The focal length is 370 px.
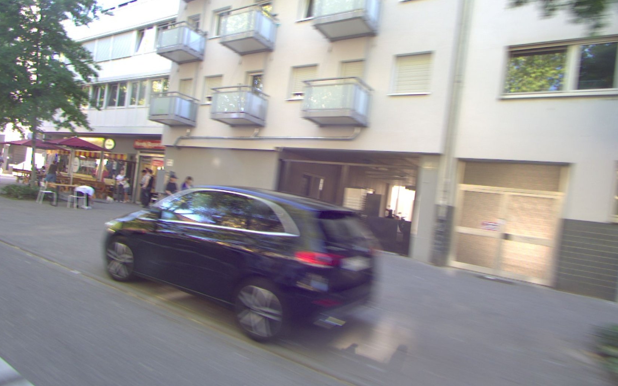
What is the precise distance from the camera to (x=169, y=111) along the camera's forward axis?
1496cm

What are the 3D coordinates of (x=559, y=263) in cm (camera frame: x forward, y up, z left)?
(890, -165, -608)

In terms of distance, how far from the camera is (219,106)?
13484mm

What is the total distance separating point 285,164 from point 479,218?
7019 mm

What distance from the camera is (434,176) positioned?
10438mm

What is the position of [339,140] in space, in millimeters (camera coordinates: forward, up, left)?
(11920, 1633, -983)

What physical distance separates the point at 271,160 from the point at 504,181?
7.70m

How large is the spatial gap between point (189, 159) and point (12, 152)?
3412cm

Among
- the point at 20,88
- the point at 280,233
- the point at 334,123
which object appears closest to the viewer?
the point at 280,233

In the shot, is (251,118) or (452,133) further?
(251,118)

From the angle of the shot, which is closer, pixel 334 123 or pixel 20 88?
pixel 334 123

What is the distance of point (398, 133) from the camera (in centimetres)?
1087

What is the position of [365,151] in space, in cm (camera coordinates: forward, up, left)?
(1170, 126, -179)

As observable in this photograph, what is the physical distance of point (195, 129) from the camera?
15.9 m

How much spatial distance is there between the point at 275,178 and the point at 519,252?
811cm

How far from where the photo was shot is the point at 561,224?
893 centimetres

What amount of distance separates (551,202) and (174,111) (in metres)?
13.3

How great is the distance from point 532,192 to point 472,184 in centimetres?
144

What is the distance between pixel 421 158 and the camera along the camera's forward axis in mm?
10779

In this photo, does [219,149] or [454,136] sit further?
[219,149]

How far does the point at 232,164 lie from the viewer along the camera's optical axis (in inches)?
585

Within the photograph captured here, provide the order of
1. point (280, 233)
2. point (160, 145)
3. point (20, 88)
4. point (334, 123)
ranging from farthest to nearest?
point (160, 145), point (20, 88), point (334, 123), point (280, 233)

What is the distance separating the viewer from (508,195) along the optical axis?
974cm
